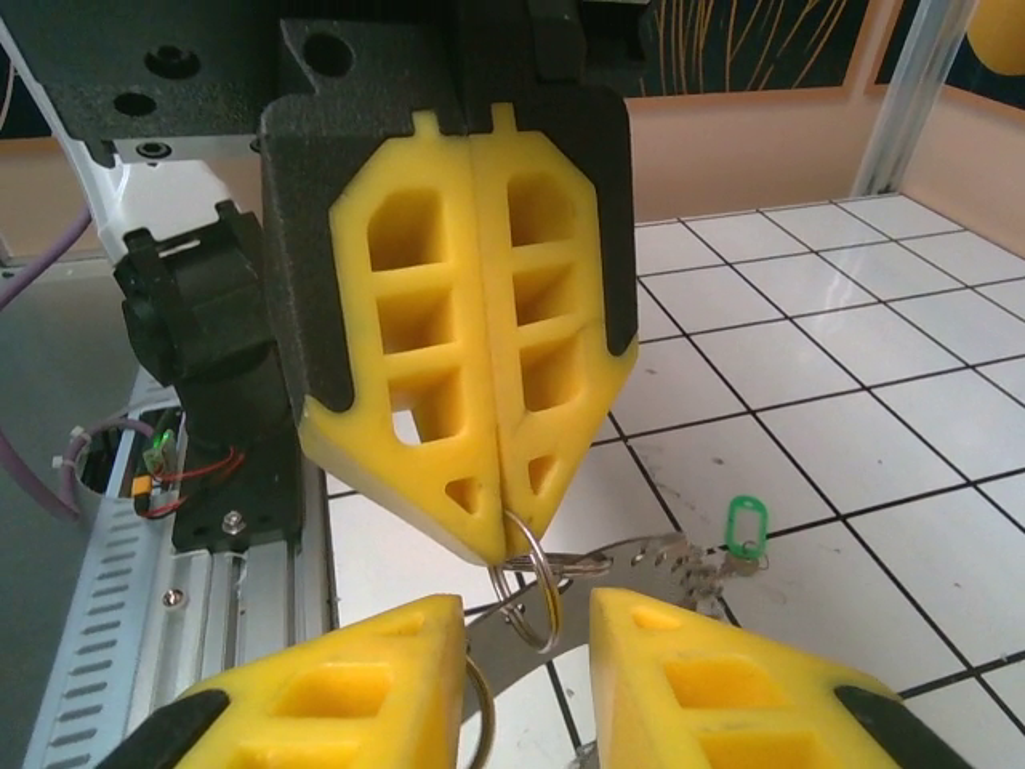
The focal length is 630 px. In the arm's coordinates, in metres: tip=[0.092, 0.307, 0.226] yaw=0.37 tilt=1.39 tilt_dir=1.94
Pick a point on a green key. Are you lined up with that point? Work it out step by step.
Green key: at (742, 526)
Where the gripper would land if lowered straight down: below the image
Gap right in the image ≈ 0.137 m
Gap up in the image ≈ 0.198 m
Image right, in the arm's axes = (cos(yaw), sin(yaw)) = (cos(0.37), sin(0.37)) = (0.932, 0.362)
Image up, in the arm's axes = (-sin(yaw), cos(yaw)) = (-0.362, 0.932)
Move = gap right × image right + gap up × image up = 0.137 × (0.932, 0.362) + 0.198 × (-0.362, 0.932) = (0.056, 0.234) m
Target = tip + move = (0.092, 0.307) + (0.056, 0.234) = (0.148, 0.541) m
Length of the move = √(0.056² + 0.234²) = 0.241 m
Lined up (within 0.02 m)? 0.241 ≥ 0.02, so no
